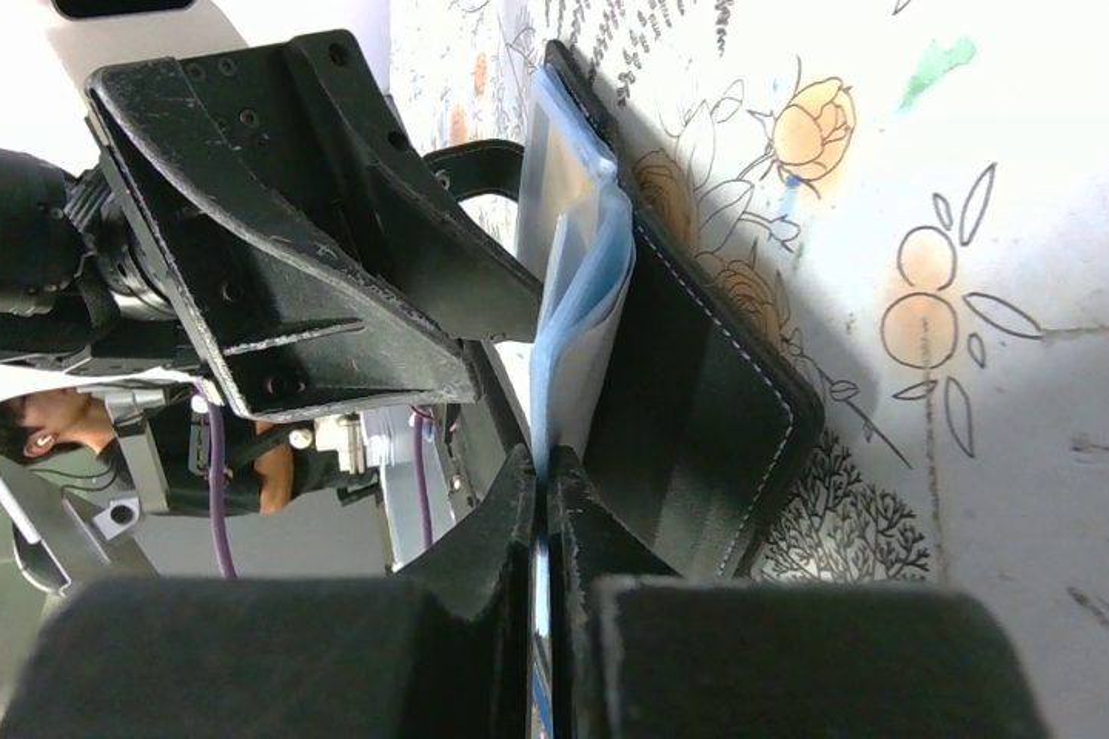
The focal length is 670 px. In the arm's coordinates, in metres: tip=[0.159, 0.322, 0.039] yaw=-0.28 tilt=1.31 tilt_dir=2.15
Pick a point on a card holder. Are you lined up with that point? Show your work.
Card holder: at (706, 424)
Where the gripper would land, going straight down: (640, 447)
Offset right in the picture ≈ 0.024 m
Offset up in the picture ≈ 0.012 m
Picture right, in the arm's axes = (cos(yaw), sin(yaw)) = (cos(-0.28), sin(-0.28)) = (0.961, -0.276)
Picture up, in the arm's axes = (-sin(yaw), cos(yaw)) = (0.276, 0.961)
Move = offset right * picture right + offset up * picture up = 0.024 * (0.961, -0.276) + 0.012 * (0.276, 0.961) = (0.026, 0.005) m
New position = tip + move = (0.159, 0.322) + (0.026, 0.005) = (0.185, 0.327) m
Length of the move = sqrt(0.026^2 + 0.005^2) = 0.026 m
Lined up (within 0.02 m)? 0.026 >= 0.02, so no
